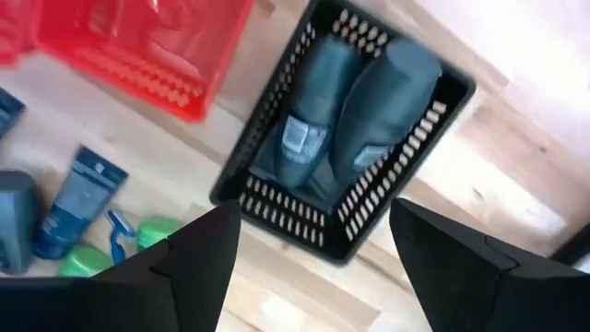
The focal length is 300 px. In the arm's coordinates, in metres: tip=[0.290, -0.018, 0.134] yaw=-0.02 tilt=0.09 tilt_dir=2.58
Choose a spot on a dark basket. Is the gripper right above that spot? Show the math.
Dark basket: at (433, 137)
Where the gripper would land: (320, 143)
Error right in the picture ≈ 0.072 m
Error up in the picture ≈ 0.008 m
Picture right, in the arm's axes = (cos(yaw), sin(yaw)) = (cos(-0.02), sin(-0.02)) = (1.000, -0.020)
Picture up, in the arm's axes = (-sin(yaw), cos(yaw)) = (0.020, 1.000)
Move = error right * picture right + error up * picture up = 0.072 * (1.000, -0.020) + 0.008 * (0.020, 1.000) = (0.072, 0.007) m
New position = tip + move = (0.290, -0.018) + (0.072, 0.007) = (0.362, -0.011) m
Distance to move = sqrt(0.072^2 + 0.007^2) = 0.072 m
Lined up (within 0.02 m)? 0.072 >= 0.02, so no
